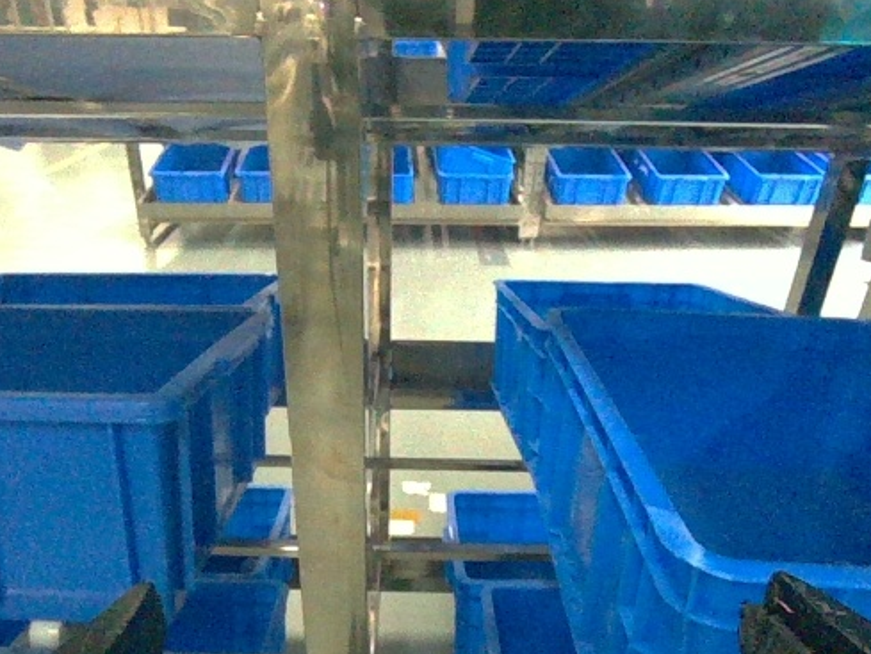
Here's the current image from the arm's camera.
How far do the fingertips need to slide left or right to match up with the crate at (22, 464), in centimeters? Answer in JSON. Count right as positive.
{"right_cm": -25.3}
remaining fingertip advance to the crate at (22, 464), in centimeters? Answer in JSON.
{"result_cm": 31.7}
